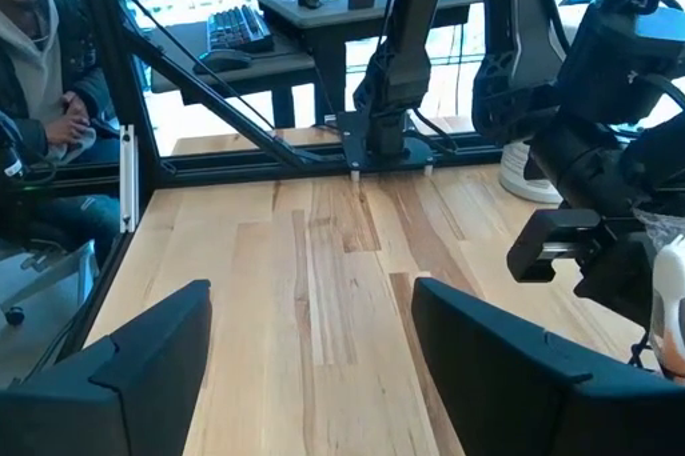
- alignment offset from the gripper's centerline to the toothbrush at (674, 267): right by 20 centimetres, down by 5 centimetres
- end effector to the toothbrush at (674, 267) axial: 11 centimetres
